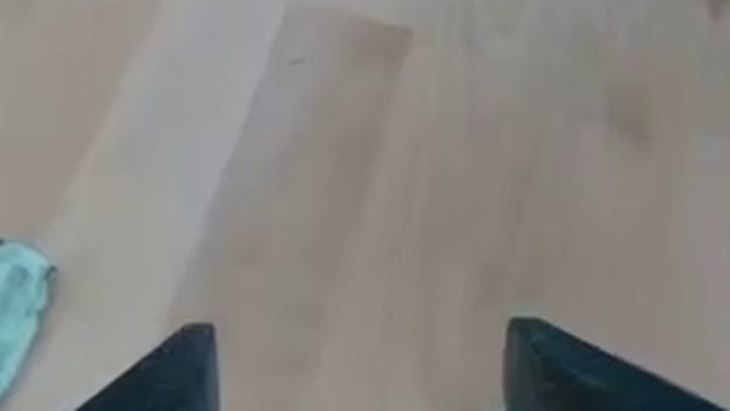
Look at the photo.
Q1. Depth reading at the spot at (239, 409), in centimetres? Round it. Leave out the unit.
A1. 26

Q2. Estimate the distance from the camera to the spot at (666, 358). Report lengths in centimetres. Round it. Leave out the unit.
A2. 29

Q3. If I drew a straight line from the spot at (666, 358) to the spot at (223, 120), how long would it be, in centimetres? Round it. Leave out the unit.
A3. 17

Q4. What's the range from the camera to the spot at (398, 220), in centimetres? Round it. Leave out the unit.
A4. 30

Q5. In this picture, how far from the camera is the spot at (304, 147), in centimetres? Round it. Leave out the unit.
A5. 31

